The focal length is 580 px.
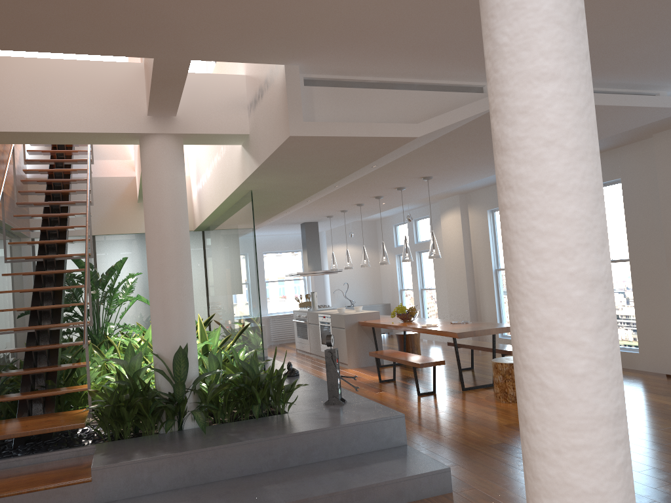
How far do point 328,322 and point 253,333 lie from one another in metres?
4.08

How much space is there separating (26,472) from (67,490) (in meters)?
0.47

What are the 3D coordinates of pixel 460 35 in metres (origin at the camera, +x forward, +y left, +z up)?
(3.31, -0.71, 1.23)

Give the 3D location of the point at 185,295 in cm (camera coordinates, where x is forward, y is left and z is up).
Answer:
(438, 113, -33)

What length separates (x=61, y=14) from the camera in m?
2.70

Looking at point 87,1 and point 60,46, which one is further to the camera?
point 60,46

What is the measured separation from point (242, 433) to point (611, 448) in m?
3.71

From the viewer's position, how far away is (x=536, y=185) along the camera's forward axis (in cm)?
58

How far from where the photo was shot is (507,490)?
11.7 feet

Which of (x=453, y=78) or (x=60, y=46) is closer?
(x=60, y=46)

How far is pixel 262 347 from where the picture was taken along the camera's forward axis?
530 centimetres

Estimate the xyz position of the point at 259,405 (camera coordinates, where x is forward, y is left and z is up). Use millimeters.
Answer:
(4382, 571, -1164)

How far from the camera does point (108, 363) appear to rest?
5401 mm

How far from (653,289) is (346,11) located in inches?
218

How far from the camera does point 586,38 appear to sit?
60 cm

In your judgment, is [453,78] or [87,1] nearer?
[87,1]

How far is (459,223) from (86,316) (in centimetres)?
719

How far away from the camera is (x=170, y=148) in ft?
14.4

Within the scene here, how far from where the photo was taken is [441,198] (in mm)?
10579

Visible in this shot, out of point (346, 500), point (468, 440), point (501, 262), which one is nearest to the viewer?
point (346, 500)

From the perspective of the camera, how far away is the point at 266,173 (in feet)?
15.2

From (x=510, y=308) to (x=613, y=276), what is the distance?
754 cm

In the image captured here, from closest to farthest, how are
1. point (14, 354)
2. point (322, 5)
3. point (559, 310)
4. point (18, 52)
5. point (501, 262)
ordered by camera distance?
point (559, 310) → point (322, 5) → point (14, 354) → point (18, 52) → point (501, 262)
